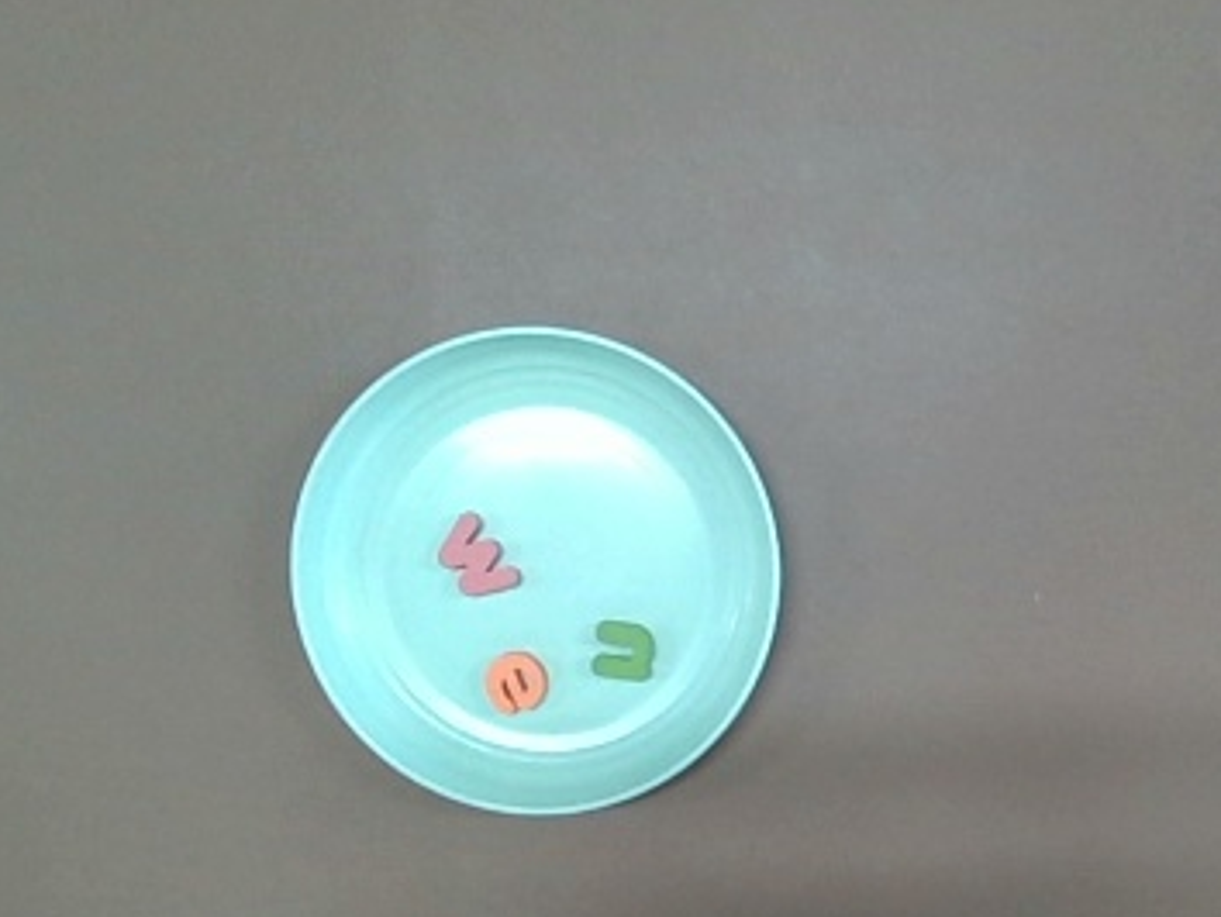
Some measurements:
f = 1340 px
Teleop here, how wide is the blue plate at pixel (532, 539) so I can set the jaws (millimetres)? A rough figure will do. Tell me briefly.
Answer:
Around 196 mm, I'd say.
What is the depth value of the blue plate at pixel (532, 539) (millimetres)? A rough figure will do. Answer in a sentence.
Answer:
I'd say 558 mm.
